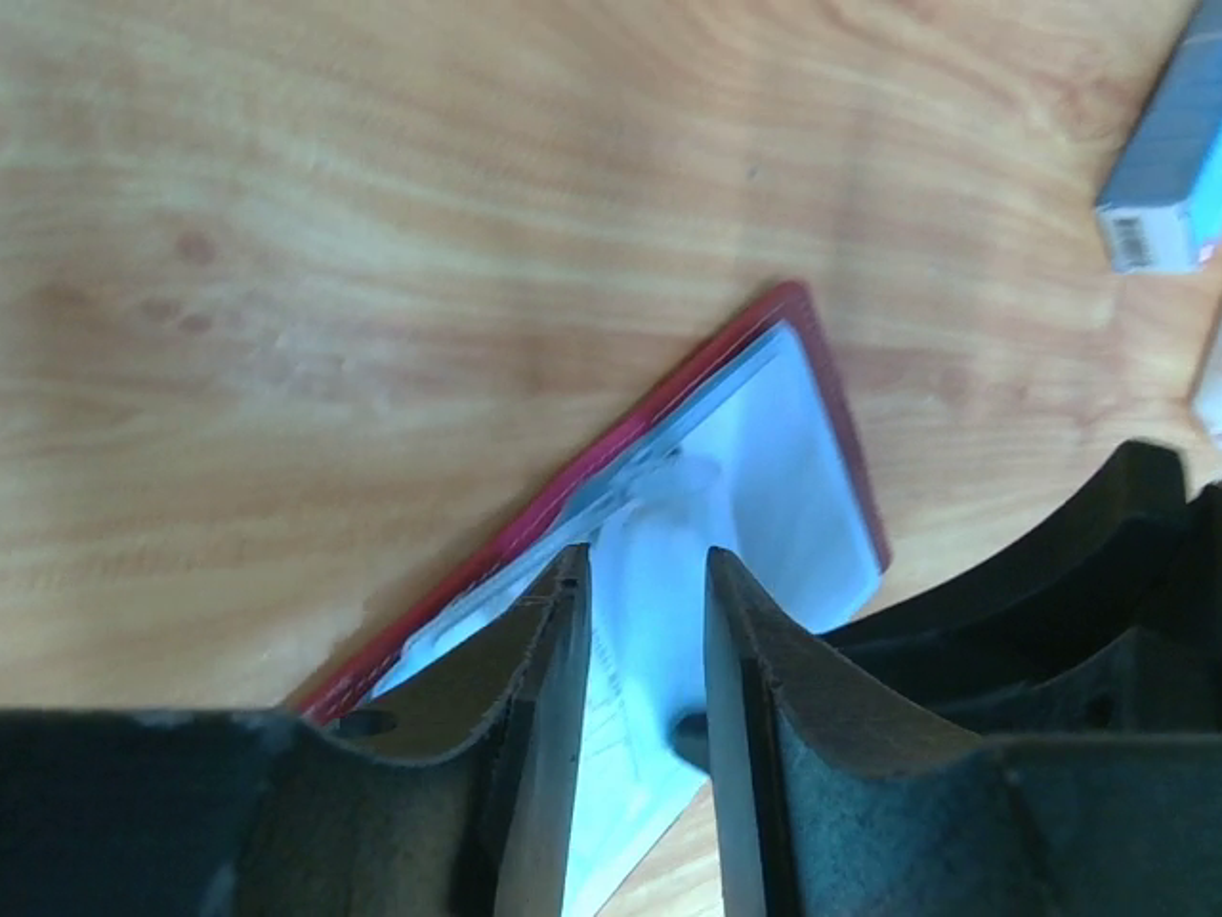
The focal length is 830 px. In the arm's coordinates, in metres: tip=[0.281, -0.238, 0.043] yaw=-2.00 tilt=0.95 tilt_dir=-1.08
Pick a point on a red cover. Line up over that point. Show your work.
Red cover: at (354, 669)
Where the gripper would land: (544, 526)
Offset right in the picture ~ -0.040 m
Offset up in the picture ~ -0.023 m
Picture right, in the arm's axes = (cos(yaw), sin(yaw)) = (cos(-2.00), sin(-2.00)) = (-0.416, -0.909)
Picture up, in the arm's axes = (-sin(yaw), cos(yaw)) = (0.909, -0.416)
Move = offset right * picture right + offset up * picture up = -0.040 * (-0.416, -0.909) + (-0.023) * (0.909, -0.416) = (-0.004, 0.046) m
New position = tip + move = (0.281, -0.238) + (-0.004, 0.046) = (0.277, -0.192) m
Distance to move = sqrt((-0.004)**2 + 0.046**2) = 0.046 m
Lined up before the move (within 0.02 m)? 0.046 >= 0.02, so no
